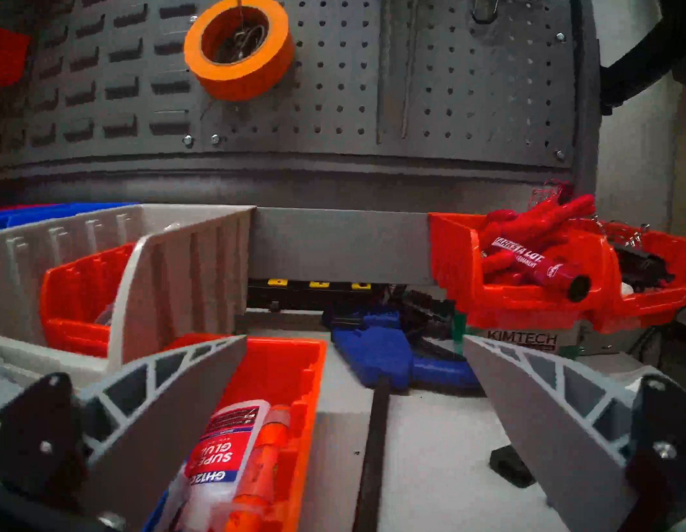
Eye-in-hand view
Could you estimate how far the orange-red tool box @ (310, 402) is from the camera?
That's 14.9 cm.

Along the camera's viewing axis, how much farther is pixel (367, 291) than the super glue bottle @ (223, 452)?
About 30.7 cm.

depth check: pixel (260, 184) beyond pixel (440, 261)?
yes

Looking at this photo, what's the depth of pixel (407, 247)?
I'd estimate 35.4 cm.

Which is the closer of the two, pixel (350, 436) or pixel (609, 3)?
Pixel (350, 436).

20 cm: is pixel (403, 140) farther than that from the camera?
yes

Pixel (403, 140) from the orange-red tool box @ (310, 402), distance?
Estimated: 30.9 cm.

